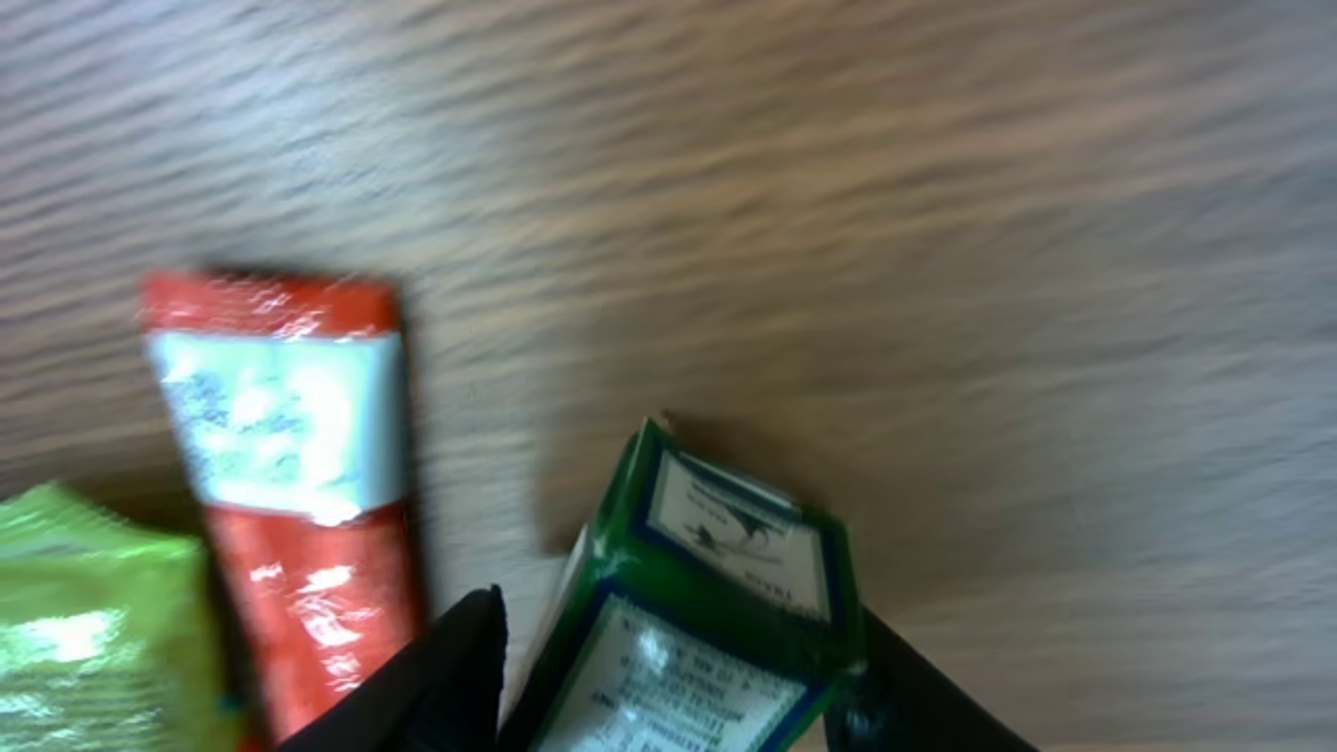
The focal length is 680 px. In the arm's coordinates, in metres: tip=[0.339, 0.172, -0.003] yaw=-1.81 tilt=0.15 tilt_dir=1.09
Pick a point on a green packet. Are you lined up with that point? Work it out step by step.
Green packet: at (698, 656)
Spot straight below the gripper: (660, 622)
Gap right in the picture ≈ 0.007 m
Gap up in the picture ≈ 0.015 m (measured parallel to the ground, though from here the point appears below the landing spot)
Picture right, in the arm's axes = (cos(yaw), sin(yaw)) = (cos(-1.81), sin(-1.81)) = (-0.237, -0.972)
Picture up, in the arm's axes = (-sin(yaw), cos(yaw)) = (0.972, -0.237)
Move = gap right × picture right + gap up × picture up = 0.007 × (-0.237, -0.972) + 0.015 × (0.972, -0.237) = (0.013, -0.010) m
New position = tip + move = (0.339, 0.172) + (0.013, -0.010) = (0.352, 0.162) m
Distance to move = √(0.013² + (-0.010)²) = 0.016 m
Lined up (within 0.02 m)? 0.016 < 0.02, so yes
